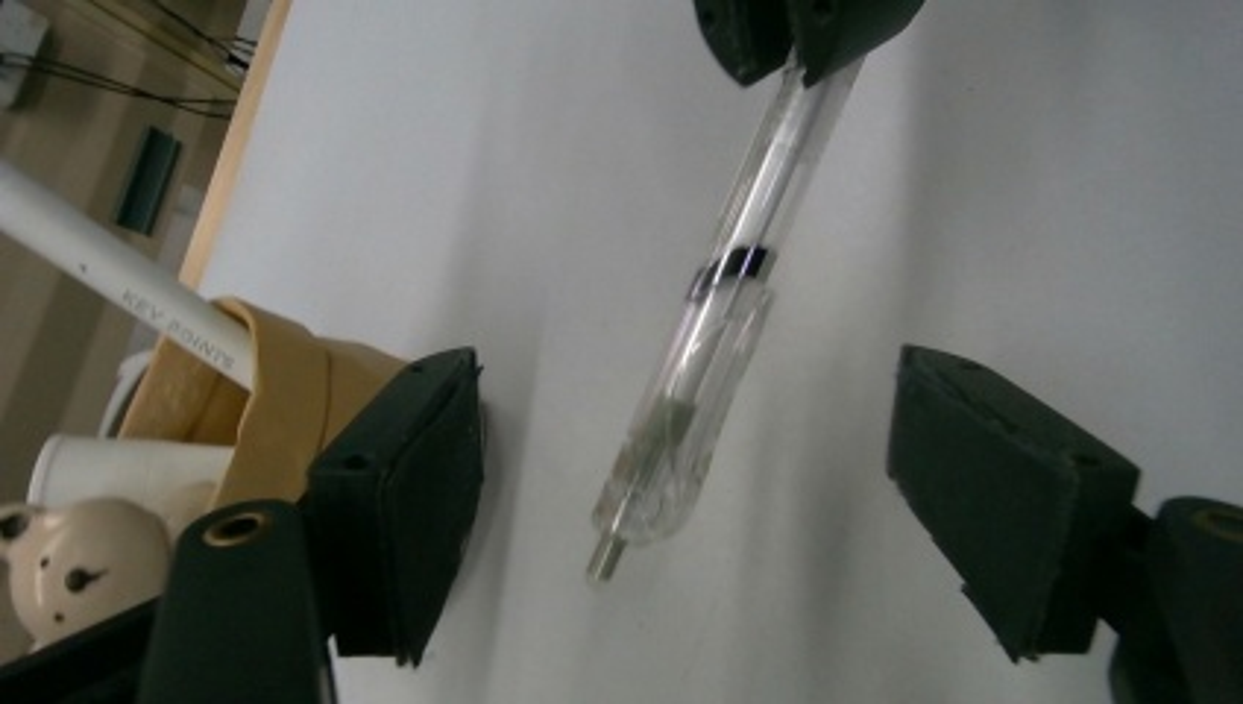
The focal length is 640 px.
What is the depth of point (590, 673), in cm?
16.2
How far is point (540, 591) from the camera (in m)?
0.18
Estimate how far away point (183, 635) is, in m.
0.05
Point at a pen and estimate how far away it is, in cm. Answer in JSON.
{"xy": [655, 485], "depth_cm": 10.5}
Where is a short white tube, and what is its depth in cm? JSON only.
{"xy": [45, 224], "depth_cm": 14.4}
